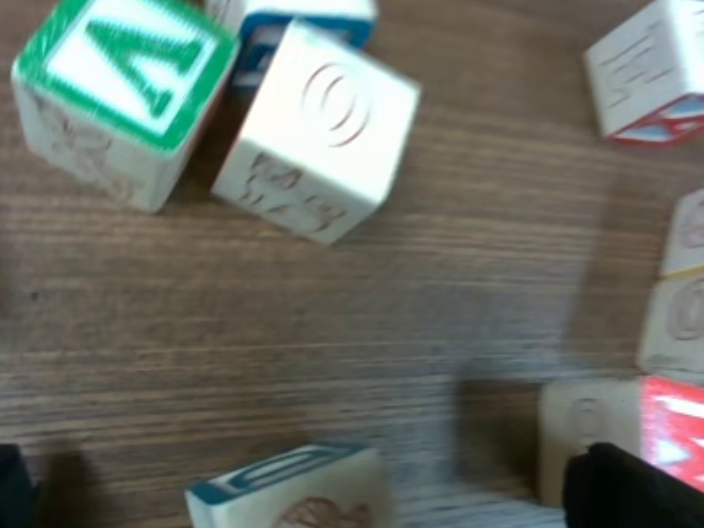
1. Out of pixel (642, 4) and pixel (204, 229), which one is the farther away? Tell me briefly.
That's pixel (642, 4).
2. Out of pixel (121, 459) and pixel (414, 491), which one is the farther away? Tell me briefly.
That's pixel (414, 491).
3. Estimate the distance between the camera and pixel (204, 142). A rough figure will do. Tell me briefly.
Close to 13 cm.
4. What distance separates pixel (204, 229) from pixel (414, 491)? A rough figure will do. Tell me briefly.
8 cm
5. Compute the depth of pixel (233, 387) in camera coordinates. A rough figure will do. Tell me briefly.
12 cm.
